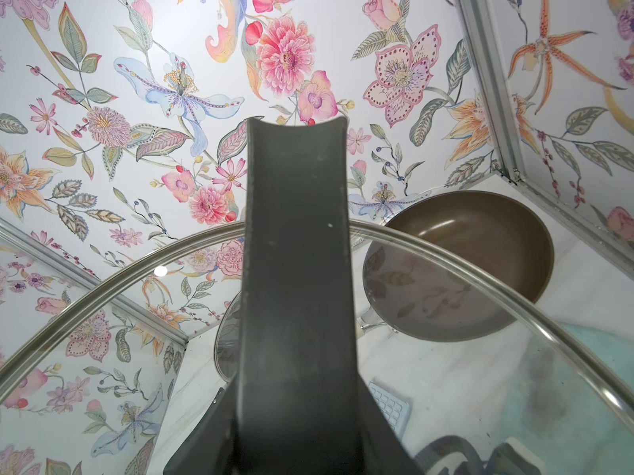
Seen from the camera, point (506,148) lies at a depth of 64.8 cm.
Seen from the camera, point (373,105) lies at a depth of 60.1 cm.
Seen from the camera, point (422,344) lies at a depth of 52.0 cm.
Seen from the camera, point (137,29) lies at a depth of 47.7 cm.
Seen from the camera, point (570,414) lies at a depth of 36.6 cm.
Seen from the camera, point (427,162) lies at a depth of 69.4 cm.
